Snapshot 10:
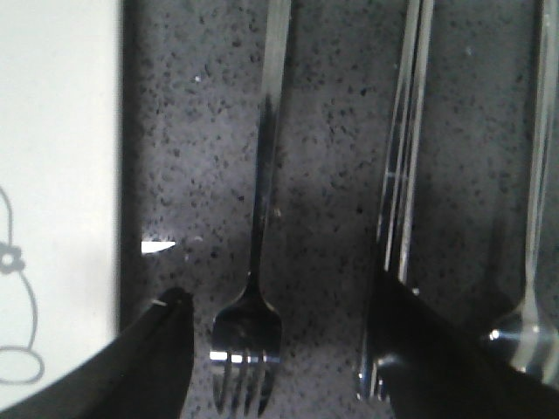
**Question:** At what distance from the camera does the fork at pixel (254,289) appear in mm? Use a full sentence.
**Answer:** The depth of the fork at pixel (254,289) is 154 mm.

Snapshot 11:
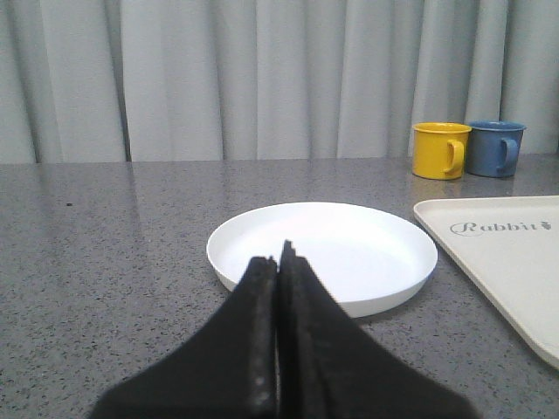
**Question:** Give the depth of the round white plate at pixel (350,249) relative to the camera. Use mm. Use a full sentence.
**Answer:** The round white plate at pixel (350,249) has a depth from the camera of 386 mm.

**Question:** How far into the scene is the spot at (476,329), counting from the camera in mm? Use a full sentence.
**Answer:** The distance between the camera and the spot at (476,329) comes out to 270 mm.

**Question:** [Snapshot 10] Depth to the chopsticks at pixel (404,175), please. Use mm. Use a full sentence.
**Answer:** From where the picture was taken, the chopsticks at pixel (404,175) are about 154 mm away.

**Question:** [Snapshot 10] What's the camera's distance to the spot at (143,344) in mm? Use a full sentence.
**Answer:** Relative to the camera, the spot at (143,344) sits at a depth of 84 mm.

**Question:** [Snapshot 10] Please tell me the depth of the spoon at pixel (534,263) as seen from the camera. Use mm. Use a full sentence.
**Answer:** The spoon at pixel (534,263) sits 160 mm from the camera.

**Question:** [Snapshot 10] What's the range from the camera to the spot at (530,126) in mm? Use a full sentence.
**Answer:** Looking through the camera, the spot at (530,126) is about 156 mm away.

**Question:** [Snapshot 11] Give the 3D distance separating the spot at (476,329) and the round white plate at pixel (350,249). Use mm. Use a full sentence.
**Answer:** The straight-line distance between the spot at (476,329) and the round white plate at pixel (350,249) is 135 mm.

